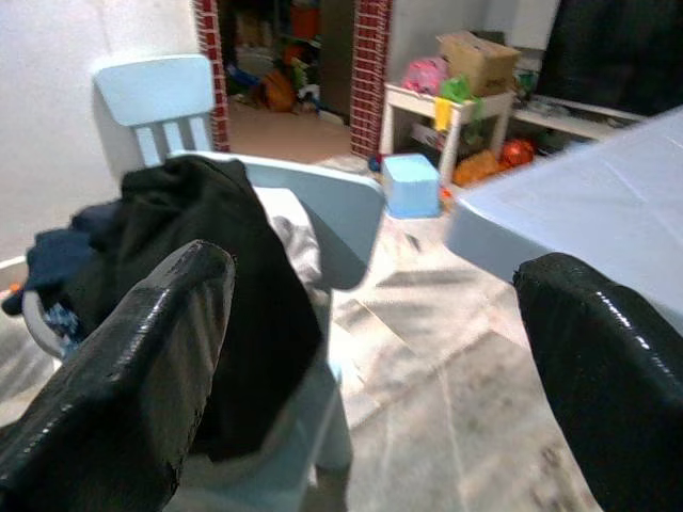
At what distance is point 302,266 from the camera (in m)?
0.519

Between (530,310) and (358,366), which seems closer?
(530,310)

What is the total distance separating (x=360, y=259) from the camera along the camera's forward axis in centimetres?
65.9

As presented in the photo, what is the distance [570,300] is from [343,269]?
59.6 centimetres

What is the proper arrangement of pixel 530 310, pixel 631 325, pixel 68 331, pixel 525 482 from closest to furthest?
pixel 631 325, pixel 530 310, pixel 68 331, pixel 525 482

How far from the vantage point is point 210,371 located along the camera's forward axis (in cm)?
9.0

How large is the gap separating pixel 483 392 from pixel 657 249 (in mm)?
901

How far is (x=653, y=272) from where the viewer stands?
0.269 metres

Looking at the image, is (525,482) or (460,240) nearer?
(460,240)

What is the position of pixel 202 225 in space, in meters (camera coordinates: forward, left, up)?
(0.392, 0.125, 0.023)

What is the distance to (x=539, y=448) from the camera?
38.19 inches

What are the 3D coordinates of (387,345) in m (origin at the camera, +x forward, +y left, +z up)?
(1.233, -0.142, -0.271)

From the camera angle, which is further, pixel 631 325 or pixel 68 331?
pixel 68 331

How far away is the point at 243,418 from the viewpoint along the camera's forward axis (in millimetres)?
382

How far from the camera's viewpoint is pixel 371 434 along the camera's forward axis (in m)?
0.991

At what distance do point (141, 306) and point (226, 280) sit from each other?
2.7 centimetres

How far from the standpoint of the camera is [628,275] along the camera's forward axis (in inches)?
10.38

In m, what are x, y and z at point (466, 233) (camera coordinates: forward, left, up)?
(0.332, -0.099, 0.014)

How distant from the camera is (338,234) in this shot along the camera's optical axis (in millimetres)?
652

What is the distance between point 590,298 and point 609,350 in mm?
10

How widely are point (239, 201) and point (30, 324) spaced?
255mm

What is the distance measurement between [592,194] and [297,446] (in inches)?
20.85

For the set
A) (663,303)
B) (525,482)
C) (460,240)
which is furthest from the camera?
(525,482)
